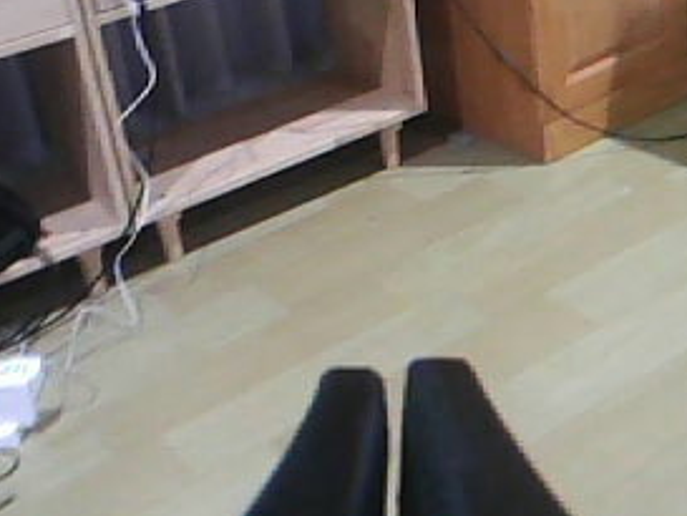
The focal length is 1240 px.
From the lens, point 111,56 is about 77.7 inches away.
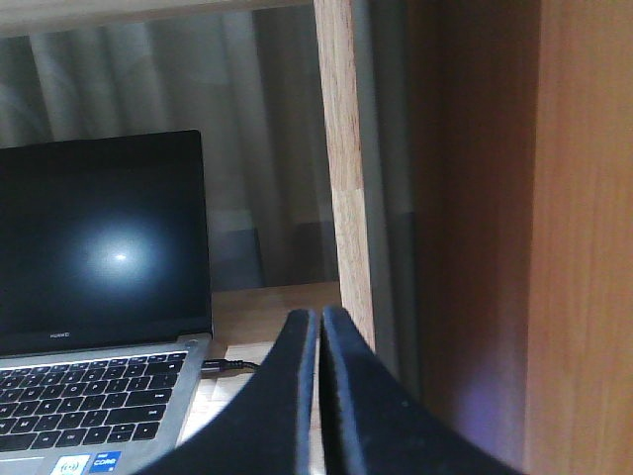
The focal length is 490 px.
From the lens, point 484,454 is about 2.5 inches away.
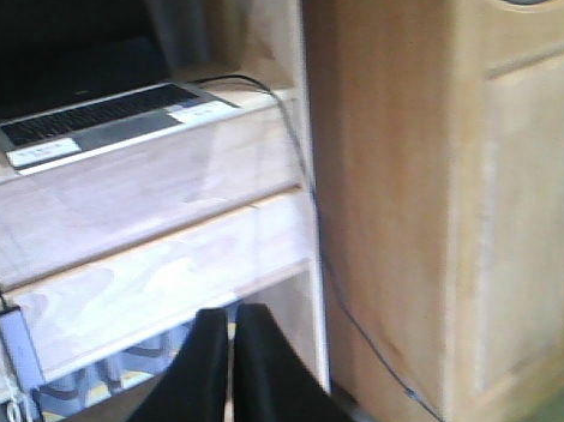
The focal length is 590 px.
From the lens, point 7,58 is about 34.0 inches away.
